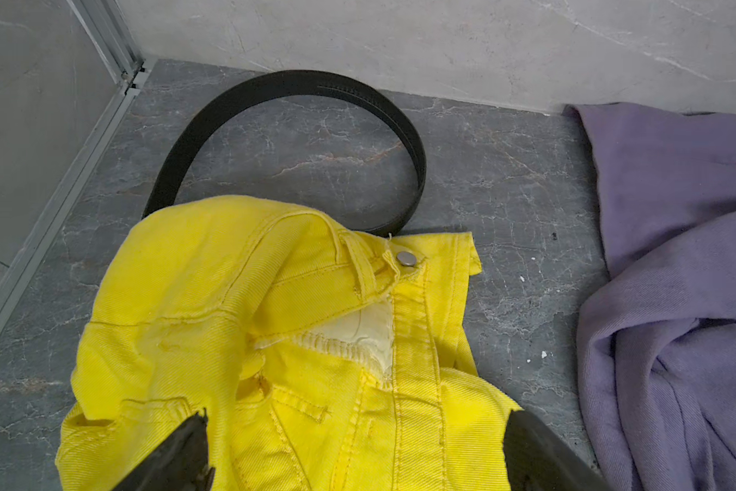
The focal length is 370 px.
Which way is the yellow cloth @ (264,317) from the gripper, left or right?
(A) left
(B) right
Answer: A
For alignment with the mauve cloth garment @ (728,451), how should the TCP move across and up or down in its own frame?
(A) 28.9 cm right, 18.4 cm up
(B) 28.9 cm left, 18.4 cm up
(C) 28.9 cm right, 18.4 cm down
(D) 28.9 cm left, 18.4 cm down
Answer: C
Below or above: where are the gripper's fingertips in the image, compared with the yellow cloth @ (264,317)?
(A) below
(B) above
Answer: A
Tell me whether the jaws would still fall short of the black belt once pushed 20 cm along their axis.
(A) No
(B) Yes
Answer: B
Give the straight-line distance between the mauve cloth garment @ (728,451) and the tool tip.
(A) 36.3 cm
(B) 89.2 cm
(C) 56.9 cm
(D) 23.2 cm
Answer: A
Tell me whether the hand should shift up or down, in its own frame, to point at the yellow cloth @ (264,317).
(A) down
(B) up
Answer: A
